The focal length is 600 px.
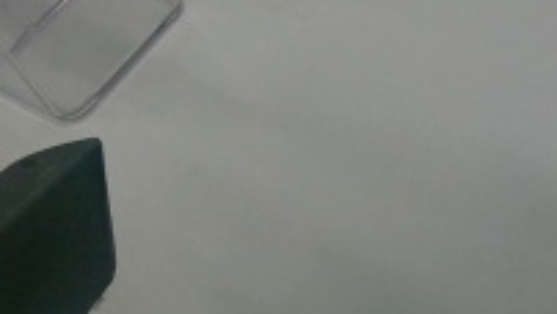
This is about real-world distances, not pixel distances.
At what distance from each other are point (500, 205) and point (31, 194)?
0.12 meters

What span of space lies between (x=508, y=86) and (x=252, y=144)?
0.08 m

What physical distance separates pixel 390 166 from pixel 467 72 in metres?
0.04

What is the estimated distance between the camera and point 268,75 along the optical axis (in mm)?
187

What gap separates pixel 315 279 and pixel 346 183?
0.03 m

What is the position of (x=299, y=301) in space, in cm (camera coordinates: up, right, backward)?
(-3.5, 0.5, -14.8)

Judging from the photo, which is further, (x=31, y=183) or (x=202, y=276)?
(x=202, y=276)

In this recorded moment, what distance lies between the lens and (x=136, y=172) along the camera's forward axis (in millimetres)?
176

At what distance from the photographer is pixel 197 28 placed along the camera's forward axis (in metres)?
0.20

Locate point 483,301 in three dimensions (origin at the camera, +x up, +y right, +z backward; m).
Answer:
(-0.034, 0.049, -0.140)

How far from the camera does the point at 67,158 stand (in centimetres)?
8.5

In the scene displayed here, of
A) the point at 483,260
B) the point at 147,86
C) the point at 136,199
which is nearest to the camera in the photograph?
the point at 483,260

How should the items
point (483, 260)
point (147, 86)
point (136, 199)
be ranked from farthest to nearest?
1. point (147, 86)
2. point (136, 199)
3. point (483, 260)

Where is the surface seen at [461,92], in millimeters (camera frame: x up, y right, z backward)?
(19, 54, -172)

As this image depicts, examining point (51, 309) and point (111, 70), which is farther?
point (111, 70)

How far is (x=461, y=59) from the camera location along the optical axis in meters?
0.18

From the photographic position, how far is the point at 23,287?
7.4 cm

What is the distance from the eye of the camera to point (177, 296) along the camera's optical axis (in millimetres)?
154

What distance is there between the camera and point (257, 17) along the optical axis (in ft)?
0.66

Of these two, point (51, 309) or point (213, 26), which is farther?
point (213, 26)

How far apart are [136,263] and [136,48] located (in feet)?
0.25

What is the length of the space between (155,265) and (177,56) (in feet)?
0.23

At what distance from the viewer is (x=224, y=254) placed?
0.16 m
